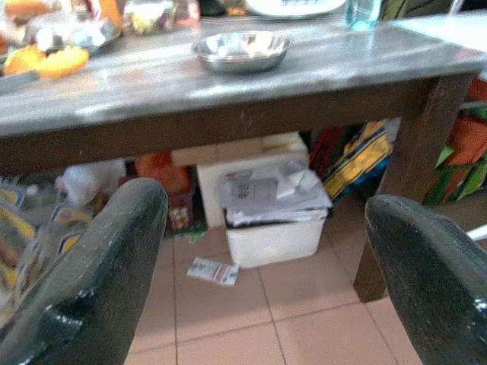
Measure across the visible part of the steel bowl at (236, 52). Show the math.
Actual size ~ 13.2 cm
Edge pixels: (196, 56), (287, 49)
Apparent size = sqrt((287 - 196)**2 + (56 - 49)**2) = 91 px
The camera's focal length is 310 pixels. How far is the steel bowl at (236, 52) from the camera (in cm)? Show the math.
Depth = focal length * actual size / apparent size = 310 * 13.2 / 91 = 45.0 cm
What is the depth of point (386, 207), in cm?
9.1
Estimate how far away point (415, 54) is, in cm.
46.4
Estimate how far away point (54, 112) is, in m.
0.370
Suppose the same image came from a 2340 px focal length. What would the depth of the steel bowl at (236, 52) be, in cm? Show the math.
Depth = focal length * actual size / apparent size = 2340 * 13.2 / 91 = 339.4 cm
